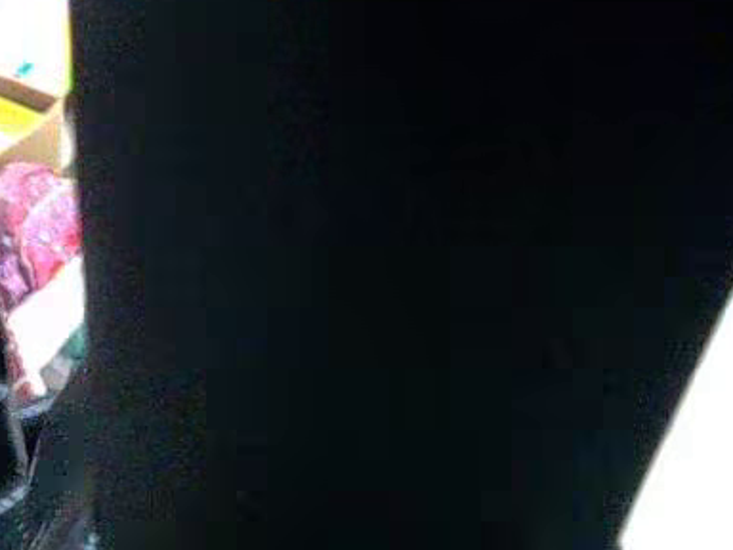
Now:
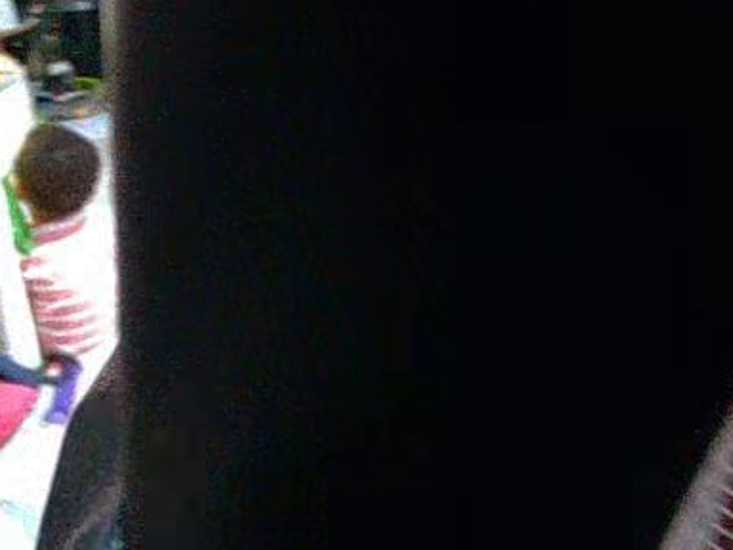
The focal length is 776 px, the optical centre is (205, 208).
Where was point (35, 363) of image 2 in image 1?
hidden
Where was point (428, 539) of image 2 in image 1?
out of view
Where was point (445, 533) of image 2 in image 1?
out of view
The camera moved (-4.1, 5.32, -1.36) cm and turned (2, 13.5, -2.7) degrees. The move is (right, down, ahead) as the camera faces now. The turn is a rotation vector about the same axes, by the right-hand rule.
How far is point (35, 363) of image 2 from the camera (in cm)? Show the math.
In image 1: hidden, so can't triangulate
Depth ≈ 141.2 cm
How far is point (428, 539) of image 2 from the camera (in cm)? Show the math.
In image 1: out of view, so can't triangulate
Depth ≈ 6.7 cm
